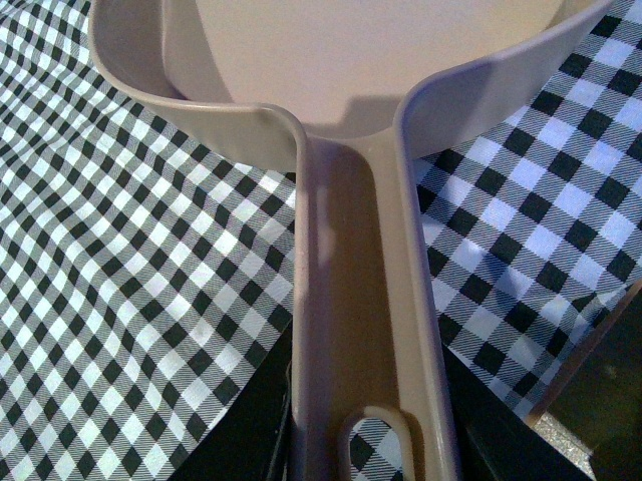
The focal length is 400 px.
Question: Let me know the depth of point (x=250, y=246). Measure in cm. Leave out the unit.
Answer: 19.8

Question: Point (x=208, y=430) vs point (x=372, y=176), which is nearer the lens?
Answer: point (x=372, y=176)

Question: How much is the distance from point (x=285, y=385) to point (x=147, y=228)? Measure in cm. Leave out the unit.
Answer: 17.9

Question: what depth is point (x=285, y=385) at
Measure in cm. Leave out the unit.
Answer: 7.6

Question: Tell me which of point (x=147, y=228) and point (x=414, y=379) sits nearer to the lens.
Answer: point (x=414, y=379)

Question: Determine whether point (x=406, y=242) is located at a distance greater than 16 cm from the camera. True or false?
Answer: False

